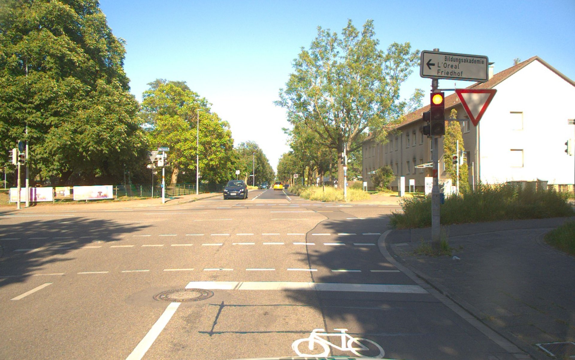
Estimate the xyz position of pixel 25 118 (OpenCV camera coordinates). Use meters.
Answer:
(-15.97, -3.35, 28.92)

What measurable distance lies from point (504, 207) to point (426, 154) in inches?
1324

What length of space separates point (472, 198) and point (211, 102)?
1802 inches

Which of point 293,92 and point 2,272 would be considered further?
point 293,92

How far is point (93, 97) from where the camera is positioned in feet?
105

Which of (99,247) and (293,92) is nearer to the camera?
(99,247)

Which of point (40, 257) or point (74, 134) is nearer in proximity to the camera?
point (40, 257)

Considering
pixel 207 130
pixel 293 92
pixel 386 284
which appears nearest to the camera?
pixel 386 284

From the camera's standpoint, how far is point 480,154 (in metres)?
37.0

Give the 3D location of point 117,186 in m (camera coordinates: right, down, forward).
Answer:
(-13.92, 0.72, 38.54)

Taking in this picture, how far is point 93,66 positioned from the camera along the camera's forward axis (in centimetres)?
3279

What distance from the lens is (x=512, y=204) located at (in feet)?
46.9

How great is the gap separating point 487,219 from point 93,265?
35.3ft

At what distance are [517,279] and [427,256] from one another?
2.42 m

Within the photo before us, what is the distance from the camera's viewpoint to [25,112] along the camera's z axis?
28786 mm

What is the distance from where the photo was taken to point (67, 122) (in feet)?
97.4

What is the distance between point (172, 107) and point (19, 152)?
2711cm

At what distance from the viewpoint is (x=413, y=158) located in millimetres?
51385

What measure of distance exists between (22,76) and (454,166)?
2879 cm

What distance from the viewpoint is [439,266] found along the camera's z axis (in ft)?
27.3

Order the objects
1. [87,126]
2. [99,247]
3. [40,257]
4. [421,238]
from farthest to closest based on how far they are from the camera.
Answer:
1. [87,126]
2. [421,238]
3. [99,247]
4. [40,257]

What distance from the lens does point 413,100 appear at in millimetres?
37690

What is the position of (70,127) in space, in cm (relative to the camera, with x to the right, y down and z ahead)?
(-1298, -275, 2828)
